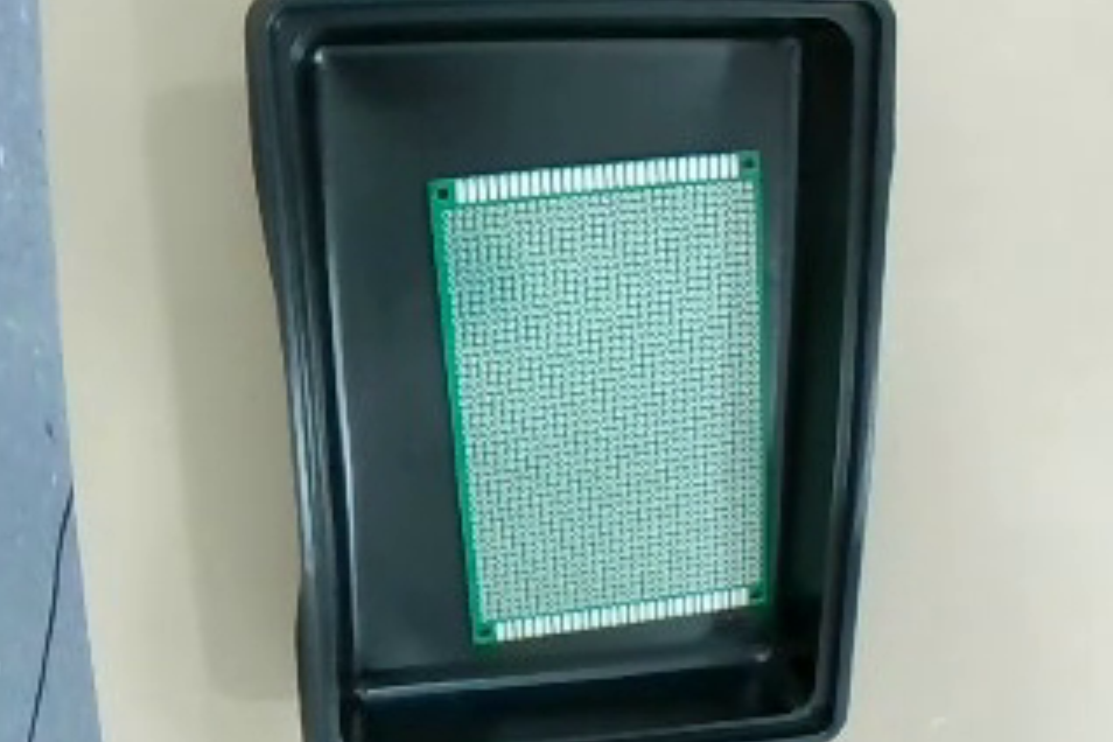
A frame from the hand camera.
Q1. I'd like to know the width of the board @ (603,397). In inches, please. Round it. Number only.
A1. 3

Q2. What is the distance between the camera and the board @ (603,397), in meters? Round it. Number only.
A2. 0.30

